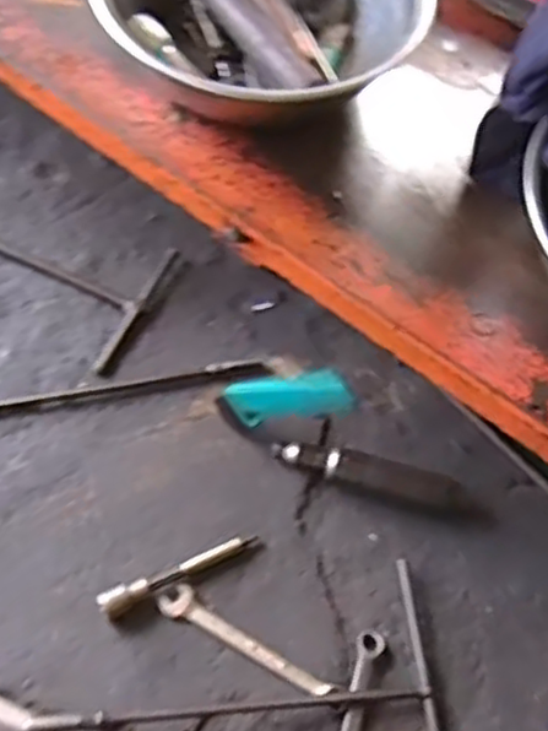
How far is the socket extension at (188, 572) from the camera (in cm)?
66.7
